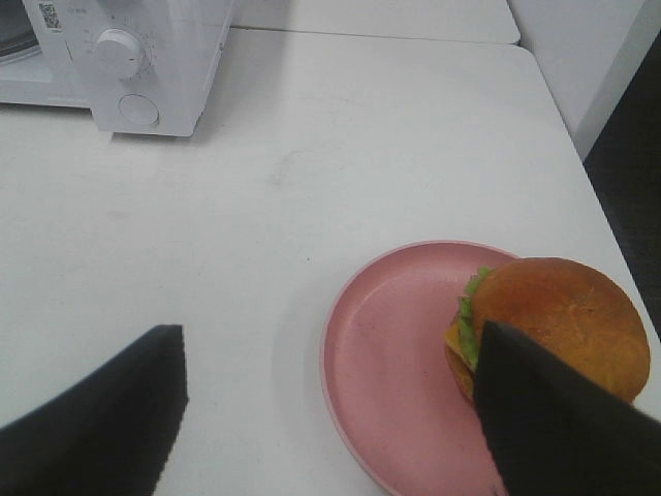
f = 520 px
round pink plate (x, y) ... (387, 350)
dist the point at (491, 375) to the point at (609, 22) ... 52.1 centimeters
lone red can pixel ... No lone red can in this image
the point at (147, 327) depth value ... 38.9 centimeters
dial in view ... Yes
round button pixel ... (138, 107)
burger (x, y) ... (553, 324)
